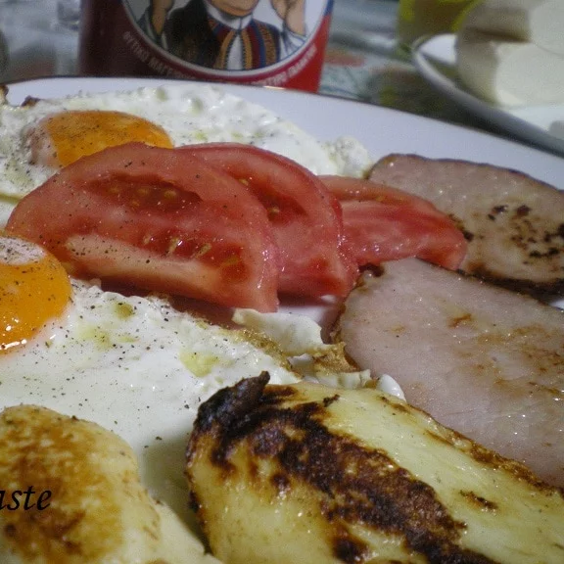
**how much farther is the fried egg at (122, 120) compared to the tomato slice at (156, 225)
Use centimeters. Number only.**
3.7

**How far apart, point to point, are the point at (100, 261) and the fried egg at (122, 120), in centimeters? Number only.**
5.1

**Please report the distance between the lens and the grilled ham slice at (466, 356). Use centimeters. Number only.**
23.1

